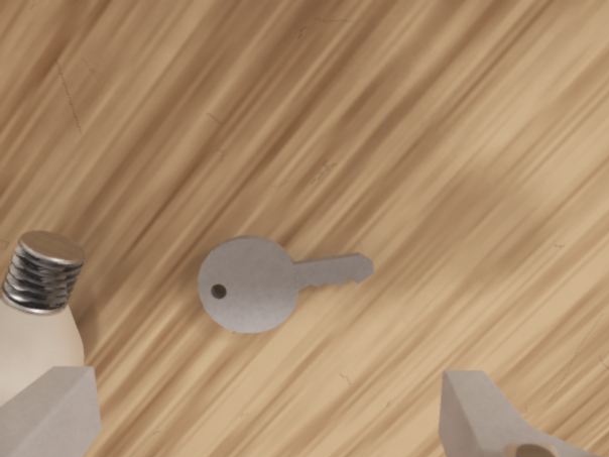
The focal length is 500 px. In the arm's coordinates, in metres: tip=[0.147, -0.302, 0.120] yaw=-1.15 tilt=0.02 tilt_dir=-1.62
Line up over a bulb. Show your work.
Bulb: at (38, 311)
Going straight down, the gripper lands at: (283, 311)
Gap right in the image ≈ -0.052 m
Gap up in the image ≈ 0.007 m
Image right, in the arm's axes = (cos(yaw), sin(yaw)) = (cos(-1.15), sin(-1.15)) = (0.408, -0.913)
Image up, in the arm's axes = (-sin(yaw), cos(yaw)) = (0.913, 0.408)
Move = gap right × image right + gap up × image up = -0.052 × (0.408, -0.913) + 0.007 × (0.913, 0.408) = (-0.015, 0.050) m
Target = tip + move = (0.147, -0.302) + (-0.015, 0.050) = (0.132, -0.252) m
Length of the move = √((-0.015)² + 0.050²) = 0.052 m
Lined up already (within 0.02 m)? 0.052 ≥ 0.02, so no
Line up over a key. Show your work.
Key: at (266, 280)
Going straight down, the gripper lands at: (283, 311)
Gap right in the image ≈ -0.004 m
Gap up in the image ≈ 0.007 m
Image right, in the arm's axes = (cos(yaw), sin(yaw)) = (cos(-1.15), sin(-1.15)) = (0.408, -0.913)
Image up, in the arm's axes = (-sin(yaw), cos(yaw)) = (0.913, 0.408)
Move = gap right × image right + gap up × image up = -0.004 × (0.408, -0.913) + 0.007 × (0.913, 0.408) = (0.005, 0.007) m
Target = tip + move = (0.147, -0.302) + (0.005, 0.007) = (0.152, -0.295) m
Length of the move = √(0.005² + 0.007²) = 0.009 m
Lined up already (within 0.02 m)? 0.009 < 0.02, so yes
